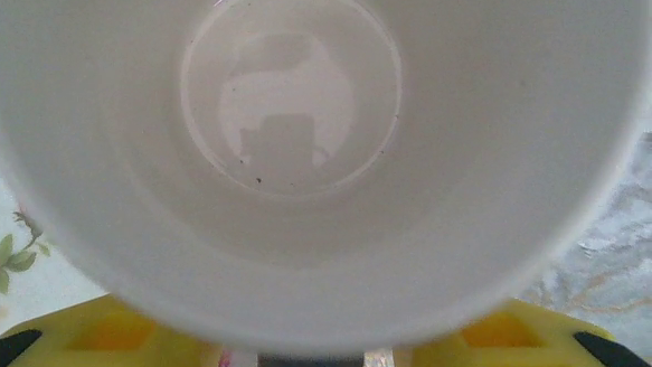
The alignment correction needed for the white speckled mug in the gripper frame is 0.1 cm to the right and 2.2 cm up.
Ignoring sideways offset, the white speckled mug is ahead of the fingertips along the approach axis by 5.3 cm.
